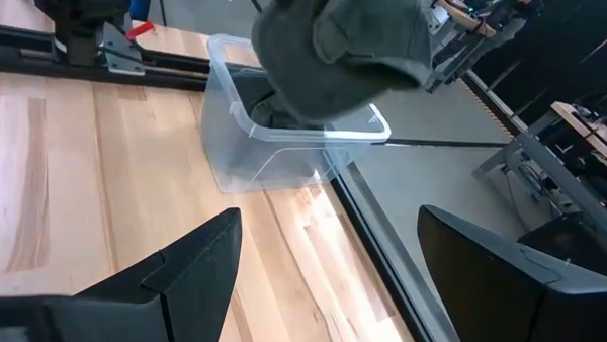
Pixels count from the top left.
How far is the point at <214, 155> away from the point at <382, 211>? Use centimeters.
169.6
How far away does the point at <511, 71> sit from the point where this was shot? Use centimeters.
446.3
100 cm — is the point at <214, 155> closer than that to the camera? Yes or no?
Yes.
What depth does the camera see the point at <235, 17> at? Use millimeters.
2710
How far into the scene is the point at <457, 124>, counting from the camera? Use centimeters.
352.2
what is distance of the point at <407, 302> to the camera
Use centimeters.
48.4
